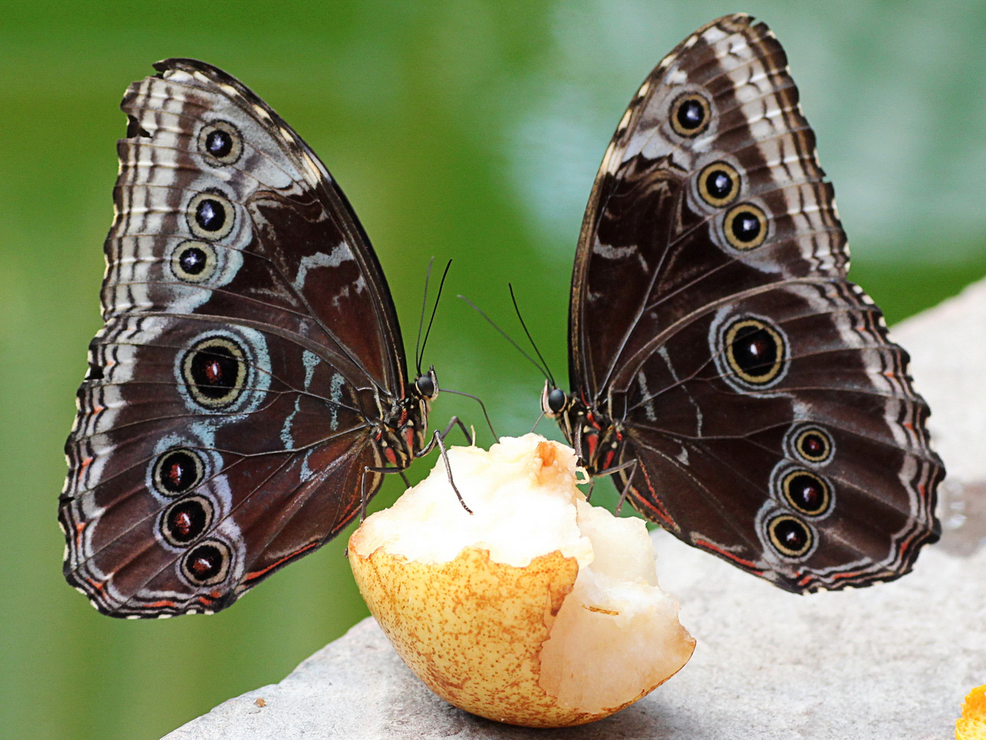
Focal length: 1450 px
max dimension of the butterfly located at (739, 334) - 8.3 cm
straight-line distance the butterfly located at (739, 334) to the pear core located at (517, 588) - 6.3 cm
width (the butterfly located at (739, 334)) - 5.1 cm
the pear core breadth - 4.3 cm
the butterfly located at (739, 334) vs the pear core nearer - The pear core
